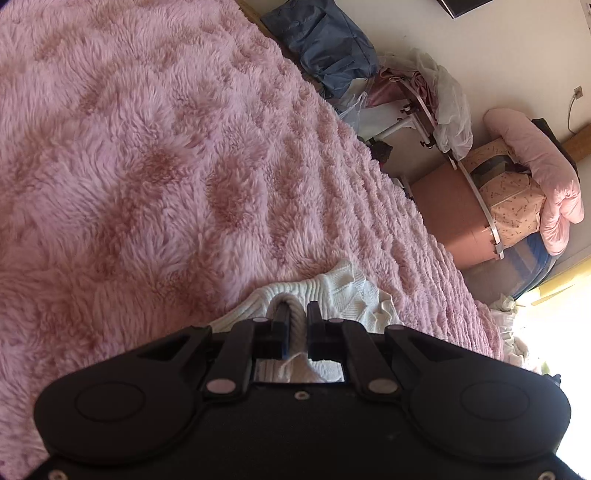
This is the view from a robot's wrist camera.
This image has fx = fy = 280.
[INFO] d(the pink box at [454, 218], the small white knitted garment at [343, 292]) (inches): 50.4
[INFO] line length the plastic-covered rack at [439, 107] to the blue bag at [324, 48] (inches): 21.2
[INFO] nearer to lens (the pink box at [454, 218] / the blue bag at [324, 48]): blue bag
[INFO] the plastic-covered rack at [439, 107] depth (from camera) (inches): 38.0
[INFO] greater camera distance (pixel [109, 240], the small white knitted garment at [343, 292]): small white knitted garment at [343, 292]
